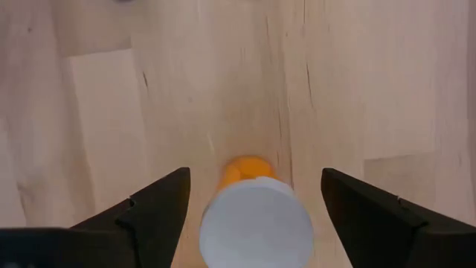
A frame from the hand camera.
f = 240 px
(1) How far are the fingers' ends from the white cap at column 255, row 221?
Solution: About 23 millimeters straight-line.
